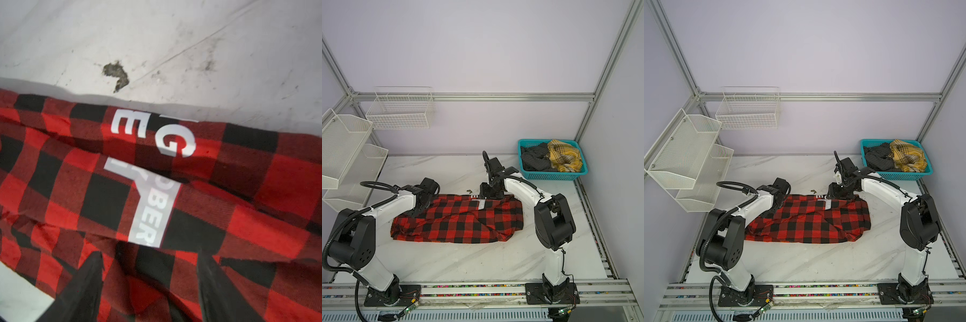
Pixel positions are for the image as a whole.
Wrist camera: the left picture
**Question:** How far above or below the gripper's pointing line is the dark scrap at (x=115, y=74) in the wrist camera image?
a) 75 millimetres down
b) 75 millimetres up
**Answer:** b) 75 millimetres up

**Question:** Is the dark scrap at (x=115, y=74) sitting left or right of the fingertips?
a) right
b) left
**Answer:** b) left

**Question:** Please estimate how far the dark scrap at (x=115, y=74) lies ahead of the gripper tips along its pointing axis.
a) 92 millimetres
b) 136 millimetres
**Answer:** b) 136 millimetres

